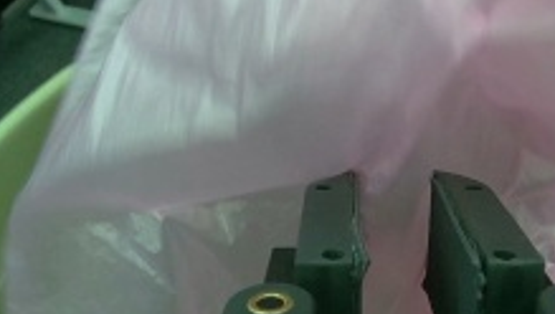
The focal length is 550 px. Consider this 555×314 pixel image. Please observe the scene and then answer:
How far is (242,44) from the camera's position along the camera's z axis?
0.433 feet

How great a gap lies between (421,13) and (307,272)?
74mm

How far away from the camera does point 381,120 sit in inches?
4.76

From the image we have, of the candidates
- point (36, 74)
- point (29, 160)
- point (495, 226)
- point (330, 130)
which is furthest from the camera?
point (36, 74)

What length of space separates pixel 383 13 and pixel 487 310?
7.7 centimetres

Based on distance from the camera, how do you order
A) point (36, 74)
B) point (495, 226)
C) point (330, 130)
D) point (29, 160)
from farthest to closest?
1. point (36, 74)
2. point (29, 160)
3. point (330, 130)
4. point (495, 226)

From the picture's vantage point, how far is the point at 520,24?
0.126 metres

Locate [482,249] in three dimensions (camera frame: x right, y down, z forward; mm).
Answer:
(30, 13, 76)

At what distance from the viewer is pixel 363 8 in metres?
0.128

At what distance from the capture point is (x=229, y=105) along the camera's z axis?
128 mm

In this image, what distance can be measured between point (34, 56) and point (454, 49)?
1952mm

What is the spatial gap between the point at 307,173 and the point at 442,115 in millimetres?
33

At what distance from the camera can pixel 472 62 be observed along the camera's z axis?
0.123m

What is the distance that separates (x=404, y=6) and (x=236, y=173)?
5.4 cm

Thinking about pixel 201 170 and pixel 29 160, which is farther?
pixel 29 160

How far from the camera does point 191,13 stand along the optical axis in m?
0.139

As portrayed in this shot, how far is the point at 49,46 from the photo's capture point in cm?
188.8

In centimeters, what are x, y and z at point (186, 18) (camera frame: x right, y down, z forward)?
(-2.1, -3.3, 13.9)

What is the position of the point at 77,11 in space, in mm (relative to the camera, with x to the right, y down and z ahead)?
(-631, -461, 1908)

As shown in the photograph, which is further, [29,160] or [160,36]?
[29,160]

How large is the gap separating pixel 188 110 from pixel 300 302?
0.221 feet

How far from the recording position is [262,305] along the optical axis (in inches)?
2.94

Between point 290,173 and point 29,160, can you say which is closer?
point 290,173
